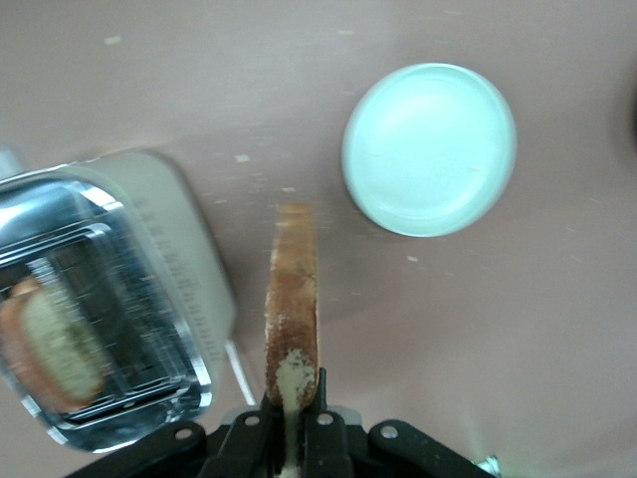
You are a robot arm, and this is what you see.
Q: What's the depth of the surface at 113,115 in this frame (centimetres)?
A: 42.7 centimetres.
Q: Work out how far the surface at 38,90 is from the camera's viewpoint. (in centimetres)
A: 41.2 centimetres.
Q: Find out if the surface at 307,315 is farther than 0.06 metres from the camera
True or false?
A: True.
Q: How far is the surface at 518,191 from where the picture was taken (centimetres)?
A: 49.8 centimetres.
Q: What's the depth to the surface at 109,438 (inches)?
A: 13.4 inches.
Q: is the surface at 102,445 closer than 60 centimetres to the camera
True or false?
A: True.
